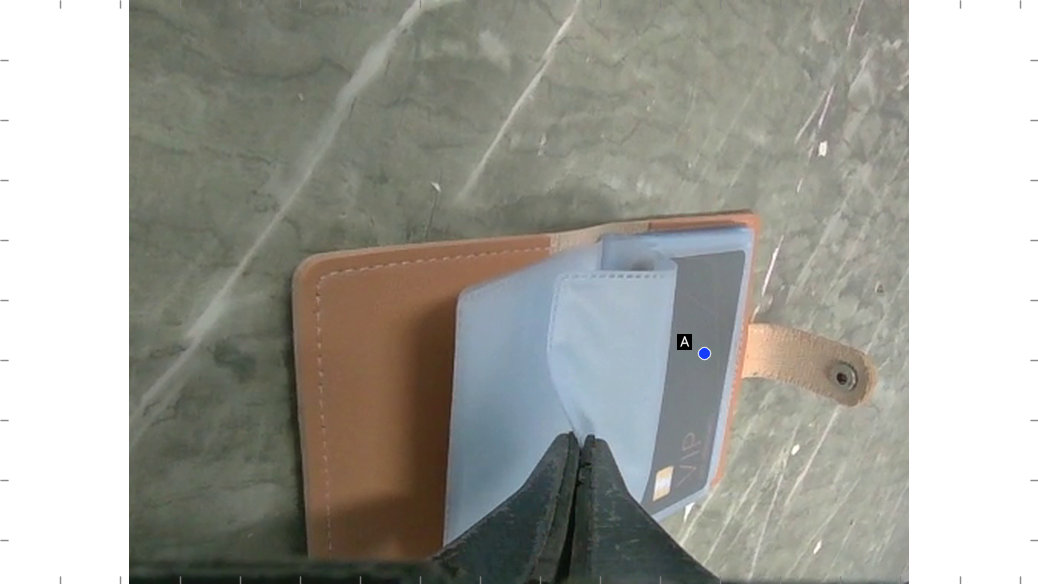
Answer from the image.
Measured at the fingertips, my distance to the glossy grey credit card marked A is 75 millimeters.
